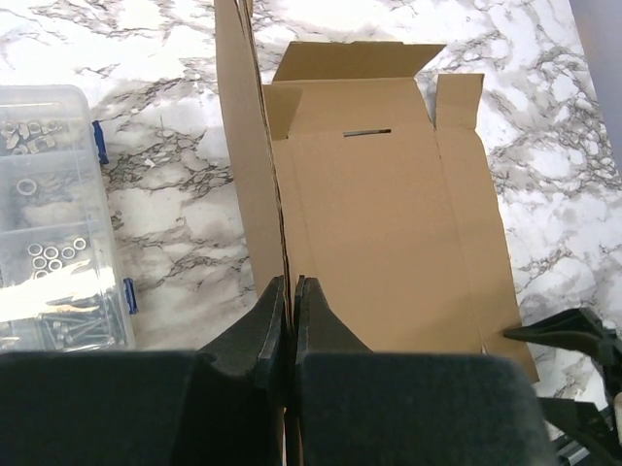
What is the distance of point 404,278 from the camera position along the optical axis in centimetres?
39.2

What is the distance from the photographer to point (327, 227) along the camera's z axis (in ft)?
1.208

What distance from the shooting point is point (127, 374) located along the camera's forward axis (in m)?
0.033

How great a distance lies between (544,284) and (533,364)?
0.102 m

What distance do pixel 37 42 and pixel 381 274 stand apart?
36.1 centimetres

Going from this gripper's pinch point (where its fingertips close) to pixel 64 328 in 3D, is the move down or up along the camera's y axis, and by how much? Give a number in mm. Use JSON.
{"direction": "down", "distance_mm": 48}

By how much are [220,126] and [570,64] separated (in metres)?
0.538

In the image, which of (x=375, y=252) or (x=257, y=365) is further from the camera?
(x=375, y=252)

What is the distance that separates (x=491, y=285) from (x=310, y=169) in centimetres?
24.4

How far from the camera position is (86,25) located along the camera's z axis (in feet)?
1.058

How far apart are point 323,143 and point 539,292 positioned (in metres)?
0.337

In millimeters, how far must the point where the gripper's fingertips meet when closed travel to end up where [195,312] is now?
205

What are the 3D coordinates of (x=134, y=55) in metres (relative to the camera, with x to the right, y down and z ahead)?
(-0.159, -0.161, 0.334)

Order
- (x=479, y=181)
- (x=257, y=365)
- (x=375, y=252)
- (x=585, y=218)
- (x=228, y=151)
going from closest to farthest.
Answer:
(x=257, y=365)
(x=228, y=151)
(x=375, y=252)
(x=479, y=181)
(x=585, y=218)

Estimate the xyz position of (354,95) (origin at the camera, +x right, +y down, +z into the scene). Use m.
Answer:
(0.041, -0.148, 0.394)

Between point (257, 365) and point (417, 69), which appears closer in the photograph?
point (257, 365)

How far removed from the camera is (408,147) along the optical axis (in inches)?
16.24

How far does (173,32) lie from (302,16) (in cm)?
13.7

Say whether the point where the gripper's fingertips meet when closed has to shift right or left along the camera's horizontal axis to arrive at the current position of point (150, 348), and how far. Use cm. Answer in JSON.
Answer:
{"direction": "left", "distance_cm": 12.7}

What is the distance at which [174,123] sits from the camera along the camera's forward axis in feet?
1.113

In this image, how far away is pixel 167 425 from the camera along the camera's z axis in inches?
1.22

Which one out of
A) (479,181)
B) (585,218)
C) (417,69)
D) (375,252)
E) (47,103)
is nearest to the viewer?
(47,103)

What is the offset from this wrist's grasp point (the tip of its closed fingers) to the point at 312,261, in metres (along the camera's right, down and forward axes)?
(0.005, 0.004, 0.210)

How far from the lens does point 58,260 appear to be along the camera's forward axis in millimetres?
285

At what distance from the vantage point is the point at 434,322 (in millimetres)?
397

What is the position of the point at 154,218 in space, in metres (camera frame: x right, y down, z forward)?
(-0.136, -0.016, 0.323)

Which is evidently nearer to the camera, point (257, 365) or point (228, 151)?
point (257, 365)
